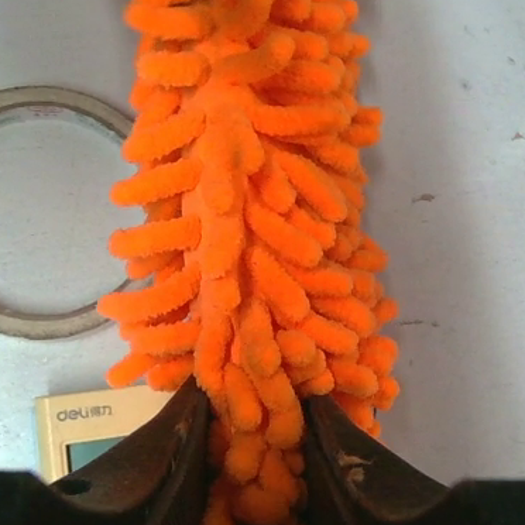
| gap fingertips the fluffy orange duster | 3.1cm |
